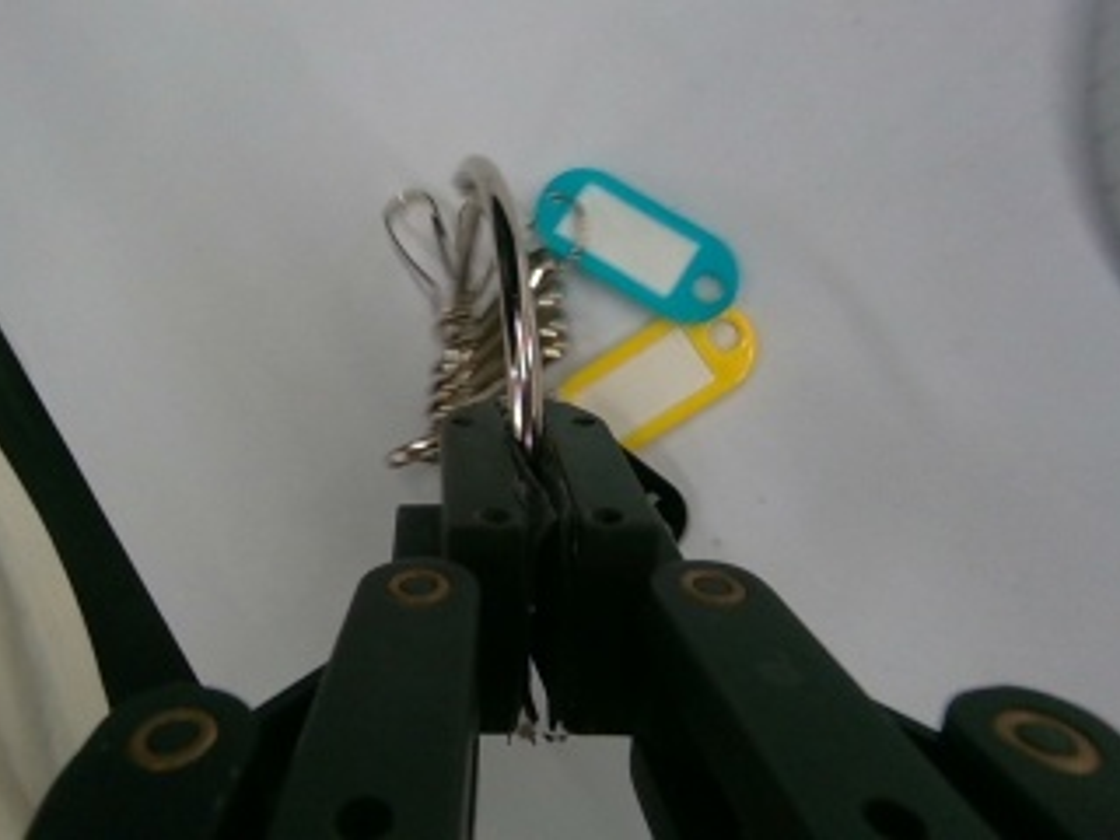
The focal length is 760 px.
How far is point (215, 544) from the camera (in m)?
0.211
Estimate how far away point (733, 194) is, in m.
0.166
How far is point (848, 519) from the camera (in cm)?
16.4
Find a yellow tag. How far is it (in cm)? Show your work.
Location: (663, 376)
Opposite edges: (639, 335), (690, 414)
Apparent size = √((690 − 639)² + (414 − 335)²) = 94 px
Physical size ≈ 2.1 cm
Distance from the camera = focal length × physical size ÷ apparent size = 760 × 2.1 ÷ 94 = 17.0 cm
